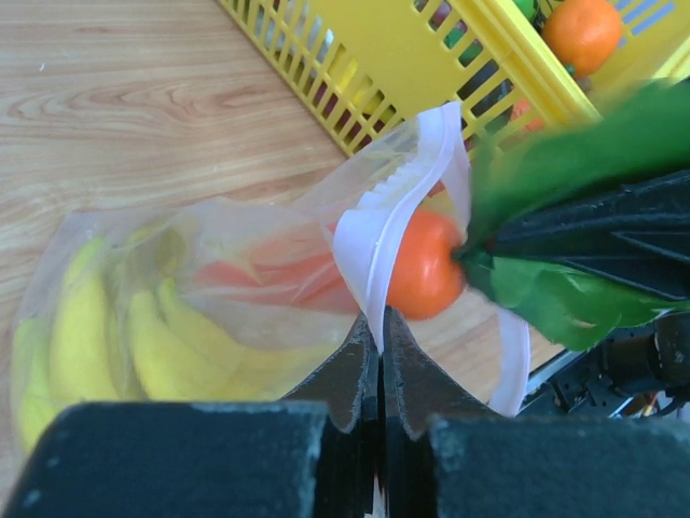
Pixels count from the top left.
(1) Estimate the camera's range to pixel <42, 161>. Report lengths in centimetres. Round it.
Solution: 37 centimetres.
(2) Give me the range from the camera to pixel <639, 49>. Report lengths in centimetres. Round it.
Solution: 44 centimetres.
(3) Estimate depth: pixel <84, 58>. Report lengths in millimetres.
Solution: 405 millimetres.
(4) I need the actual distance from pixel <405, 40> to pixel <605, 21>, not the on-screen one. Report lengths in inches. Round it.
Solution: 10 inches.
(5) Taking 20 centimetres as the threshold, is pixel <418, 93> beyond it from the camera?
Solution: Yes.
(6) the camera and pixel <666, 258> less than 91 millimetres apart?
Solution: No.
